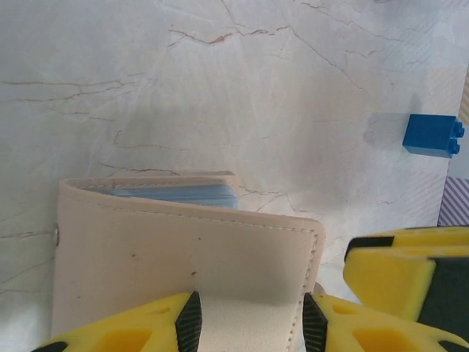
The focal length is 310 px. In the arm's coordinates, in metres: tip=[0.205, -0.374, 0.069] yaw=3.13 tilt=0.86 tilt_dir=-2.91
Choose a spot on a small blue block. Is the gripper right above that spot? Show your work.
Small blue block: at (432, 136)
Spot straight below the gripper: (241, 304)
Error right in the picture ≈ 0.268 m
Error up in the picture ≈ 0.030 m
Picture right, in the arm's axes = (cos(yaw), sin(yaw)) = (cos(3.13), sin(3.13)) = (-1.000, 0.012)
Picture up, in the arm's axes = (-sin(yaw), cos(yaw)) = (-0.012, -1.000)
Move = error right * picture right + error up * picture up = 0.268 * (-1.000, 0.012) + 0.030 * (-0.012, -1.000) = (-0.268, -0.027) m
Target = tip + move = (0.205, -0.374) + (-0.268, -0.027) = (-0.063, -0.401) m
Length of the move = sqrt((-0.268)^2 + (-0.027)^2) = 0.269 m
Lined up (within 0.02 m)? 0.269 >= 0.02, so no
